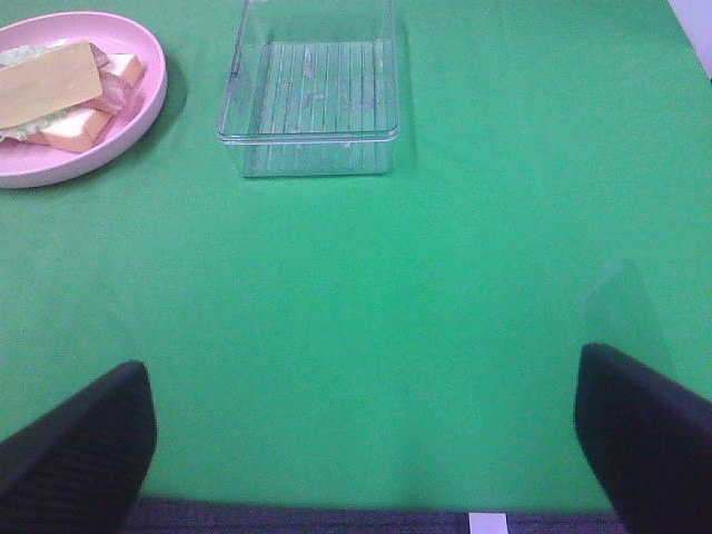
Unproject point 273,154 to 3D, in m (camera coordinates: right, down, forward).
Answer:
(-0.061, -0.068, 0.412)

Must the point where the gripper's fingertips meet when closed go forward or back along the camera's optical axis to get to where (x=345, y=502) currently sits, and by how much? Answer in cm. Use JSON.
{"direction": "forward", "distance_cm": 18.3}

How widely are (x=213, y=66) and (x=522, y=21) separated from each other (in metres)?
0.297

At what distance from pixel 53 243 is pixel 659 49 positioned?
534mm

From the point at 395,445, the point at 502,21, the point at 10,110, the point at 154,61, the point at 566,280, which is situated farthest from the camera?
the point at 502,21

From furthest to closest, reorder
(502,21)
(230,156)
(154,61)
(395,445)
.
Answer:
(502,21)
(154,61)
(230,156)
(395,445)

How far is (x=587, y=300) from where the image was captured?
366mm

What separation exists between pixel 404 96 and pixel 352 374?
0.846ft

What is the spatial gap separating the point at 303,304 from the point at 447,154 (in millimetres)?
173

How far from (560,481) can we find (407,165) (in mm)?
245

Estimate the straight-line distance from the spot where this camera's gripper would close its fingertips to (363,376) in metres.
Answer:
0.228

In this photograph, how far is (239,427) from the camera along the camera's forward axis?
12.95 inches

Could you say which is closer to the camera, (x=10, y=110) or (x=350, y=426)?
(x=350, y=426)

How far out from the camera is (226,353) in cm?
35.6

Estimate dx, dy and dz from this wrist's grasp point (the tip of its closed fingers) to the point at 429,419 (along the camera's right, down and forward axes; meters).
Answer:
(0.043, 0.070, 0.206)

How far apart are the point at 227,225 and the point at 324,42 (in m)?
0.225

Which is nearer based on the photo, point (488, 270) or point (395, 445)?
point (395, 445)

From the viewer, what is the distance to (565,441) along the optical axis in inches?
12.48

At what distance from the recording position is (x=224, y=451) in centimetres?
32.2

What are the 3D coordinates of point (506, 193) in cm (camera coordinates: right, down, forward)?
(11.4, -4.0, 42.1)

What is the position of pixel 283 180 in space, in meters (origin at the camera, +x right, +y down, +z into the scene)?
(-0.057, -0.052, 0.436)

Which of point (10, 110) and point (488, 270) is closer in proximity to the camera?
point (488, 270)

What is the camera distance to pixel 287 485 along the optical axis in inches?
12.20

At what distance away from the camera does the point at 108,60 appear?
489mm

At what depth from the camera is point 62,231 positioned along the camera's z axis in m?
0.416

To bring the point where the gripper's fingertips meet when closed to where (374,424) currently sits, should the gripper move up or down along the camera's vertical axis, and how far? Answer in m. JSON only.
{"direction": "down", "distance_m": 0.073}

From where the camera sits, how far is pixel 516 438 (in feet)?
1.045
